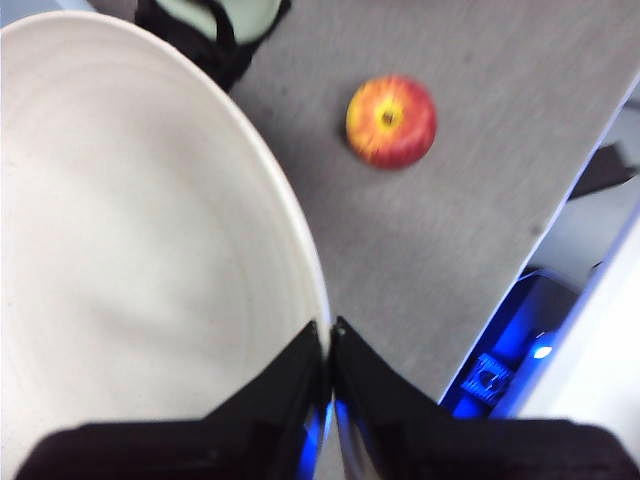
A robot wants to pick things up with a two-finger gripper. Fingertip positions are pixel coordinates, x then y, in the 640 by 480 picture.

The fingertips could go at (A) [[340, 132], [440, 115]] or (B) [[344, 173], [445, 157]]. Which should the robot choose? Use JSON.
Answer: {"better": "A", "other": "slips"}

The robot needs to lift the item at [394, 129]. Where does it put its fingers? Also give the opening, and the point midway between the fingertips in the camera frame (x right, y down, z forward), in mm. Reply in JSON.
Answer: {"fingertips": [[339, 137], [444, 127]], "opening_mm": 90, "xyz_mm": [54, -94, 392]}

